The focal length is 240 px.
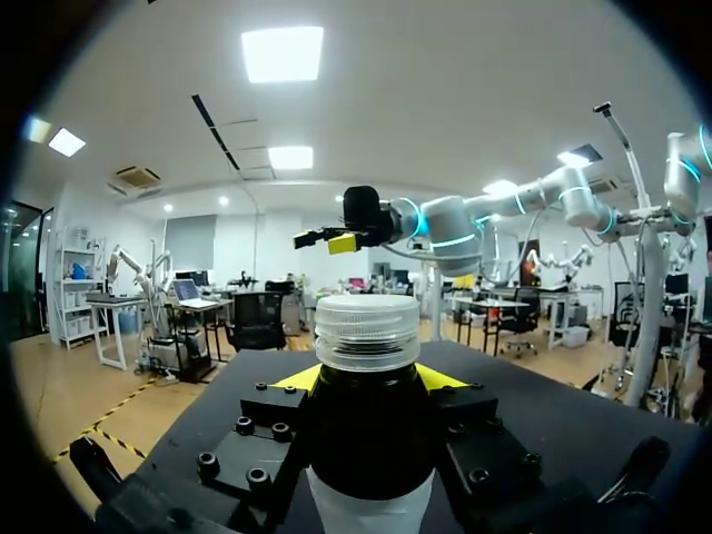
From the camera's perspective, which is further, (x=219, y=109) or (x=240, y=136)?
(x=240, y=136)

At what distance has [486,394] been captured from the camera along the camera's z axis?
70 mm

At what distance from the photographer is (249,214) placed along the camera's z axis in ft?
11.52

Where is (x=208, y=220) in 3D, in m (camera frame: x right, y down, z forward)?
(-2.565, -0.877, 3.277)

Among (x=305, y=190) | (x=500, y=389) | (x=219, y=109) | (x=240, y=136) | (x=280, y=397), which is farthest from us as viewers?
(x=305, y=190)

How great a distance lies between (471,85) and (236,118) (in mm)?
1889

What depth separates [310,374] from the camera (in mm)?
99

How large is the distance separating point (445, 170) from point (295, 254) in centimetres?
256.8

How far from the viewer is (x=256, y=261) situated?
3.50m

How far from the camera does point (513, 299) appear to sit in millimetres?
3333

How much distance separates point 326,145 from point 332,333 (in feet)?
7.93

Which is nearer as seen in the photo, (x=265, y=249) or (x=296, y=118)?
(x=296, y=118)

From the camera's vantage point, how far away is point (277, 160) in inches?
89.29

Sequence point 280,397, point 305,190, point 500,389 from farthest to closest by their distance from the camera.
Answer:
point 305,190 → point 500,389 → point 280,397

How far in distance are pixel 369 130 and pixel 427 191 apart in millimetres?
1604

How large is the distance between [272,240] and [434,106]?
3045mm

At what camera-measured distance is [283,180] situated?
272.4 cm

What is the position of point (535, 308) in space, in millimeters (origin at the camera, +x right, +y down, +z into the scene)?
(2610, 534, 2821)

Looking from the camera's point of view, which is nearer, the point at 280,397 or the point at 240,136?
the point at 280,397

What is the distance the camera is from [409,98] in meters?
1.43

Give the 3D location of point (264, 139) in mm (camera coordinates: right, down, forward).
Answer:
(-937, -1282, 1859)

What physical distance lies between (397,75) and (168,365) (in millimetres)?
2905

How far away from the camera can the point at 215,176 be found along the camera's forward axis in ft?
7.66
